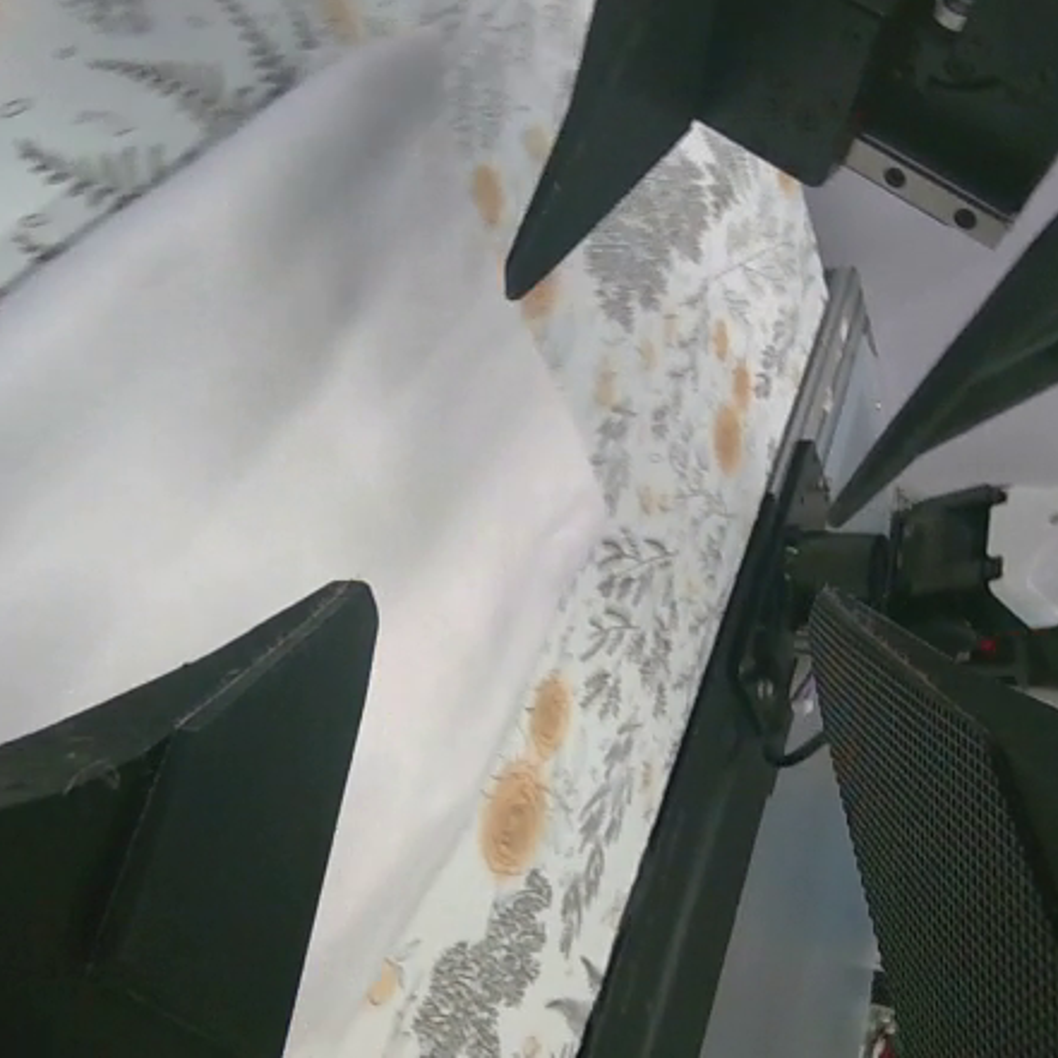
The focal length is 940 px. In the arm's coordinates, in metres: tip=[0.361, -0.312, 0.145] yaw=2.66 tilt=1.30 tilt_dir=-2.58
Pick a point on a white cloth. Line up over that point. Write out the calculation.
White cloth: pixel (272, 387)
Spot straight below the gripper: (105, 596)
Gap right in the image ≈ 0.043 m
Gap up in the image ≈ 0.056 m
Image right, in the arm's axes = (cos(yaw), sin(yaw)) = (cos(2.66), sin(2.66)) = (-0.886, 0.463)
Image up, in the arm's axes = (-sin(yaw), cos(yaw)) = (-0.463, -0.886)
Move = gap right × image right + gap up × image up = 0.043 × (-0.886, 0.463) + 0.056 × (-0.463, -0.886) = (-0.064, -0.030) m
New position = tip + move = (0.361, -0.312) + (-0.064, -0.030) = (0.297, -0.342) m
Distance to move = √((-0.064)² + (-0.030)²) = 0.071 m
Already lined up (within 0.02 m)? 0.071 ≥ 0.02, so no
